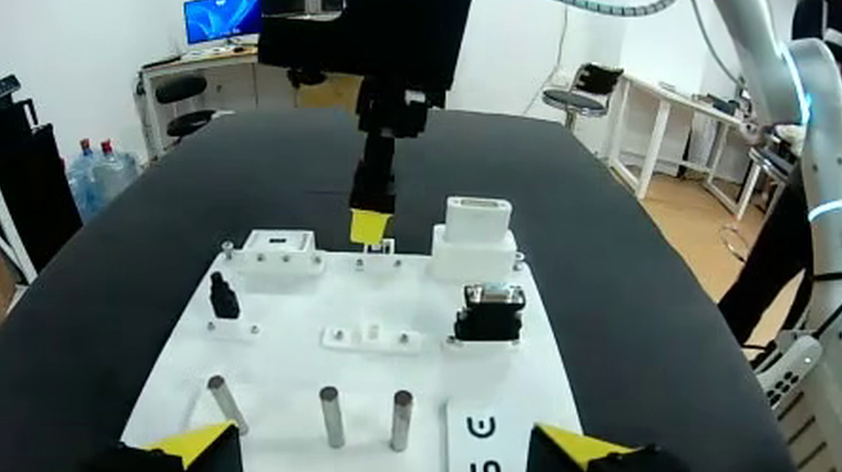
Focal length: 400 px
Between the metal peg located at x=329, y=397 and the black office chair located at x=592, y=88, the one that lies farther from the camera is the black office chair.
